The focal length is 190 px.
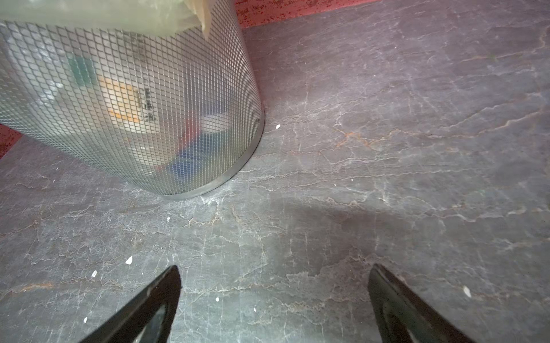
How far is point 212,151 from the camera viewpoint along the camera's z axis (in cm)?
20.5

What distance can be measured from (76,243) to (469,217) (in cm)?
44.9

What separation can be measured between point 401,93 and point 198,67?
23.9 centimetres

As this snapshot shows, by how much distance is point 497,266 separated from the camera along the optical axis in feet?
0.477

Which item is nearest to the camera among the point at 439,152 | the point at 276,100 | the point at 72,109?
the point at 72,109

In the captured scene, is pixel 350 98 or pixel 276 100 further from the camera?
pixel 276 100

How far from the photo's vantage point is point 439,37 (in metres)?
0.272

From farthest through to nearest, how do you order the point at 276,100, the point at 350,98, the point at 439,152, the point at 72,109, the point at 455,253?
1. the point at 276,100
2. the point at 350,98
3. the point at 439,152
4. the point at 455,253
5. the point at 72,109

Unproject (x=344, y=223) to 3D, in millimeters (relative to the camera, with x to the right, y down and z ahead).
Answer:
(71, 51, 188)

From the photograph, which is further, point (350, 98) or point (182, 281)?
point (350, 98)

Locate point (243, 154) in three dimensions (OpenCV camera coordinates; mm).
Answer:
(-35, -14, 241)

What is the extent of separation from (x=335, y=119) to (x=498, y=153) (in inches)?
6.12

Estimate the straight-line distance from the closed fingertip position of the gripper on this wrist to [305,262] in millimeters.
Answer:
98

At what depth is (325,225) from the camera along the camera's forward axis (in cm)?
19.1

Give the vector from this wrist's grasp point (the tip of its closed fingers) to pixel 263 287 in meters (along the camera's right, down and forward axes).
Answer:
(-0.006, 0.055, 0.085)

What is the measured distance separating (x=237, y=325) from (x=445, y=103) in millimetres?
308

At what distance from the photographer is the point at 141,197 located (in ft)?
0.895

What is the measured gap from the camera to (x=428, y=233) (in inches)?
6.54

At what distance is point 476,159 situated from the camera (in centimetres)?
18.5

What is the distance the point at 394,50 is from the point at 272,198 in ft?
0.888

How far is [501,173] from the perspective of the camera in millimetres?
174

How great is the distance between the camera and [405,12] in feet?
1.045

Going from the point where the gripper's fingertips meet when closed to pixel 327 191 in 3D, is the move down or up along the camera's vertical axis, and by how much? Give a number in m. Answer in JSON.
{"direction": "up", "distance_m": 0.026}

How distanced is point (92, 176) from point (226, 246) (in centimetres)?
28.7

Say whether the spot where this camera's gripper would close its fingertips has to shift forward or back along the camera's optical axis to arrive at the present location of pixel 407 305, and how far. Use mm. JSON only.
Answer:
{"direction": "back", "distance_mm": 28}

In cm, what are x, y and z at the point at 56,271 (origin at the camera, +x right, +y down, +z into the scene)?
(-27.8, 12.7, 24.9)

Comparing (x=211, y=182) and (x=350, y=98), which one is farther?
(x=350, y=98)
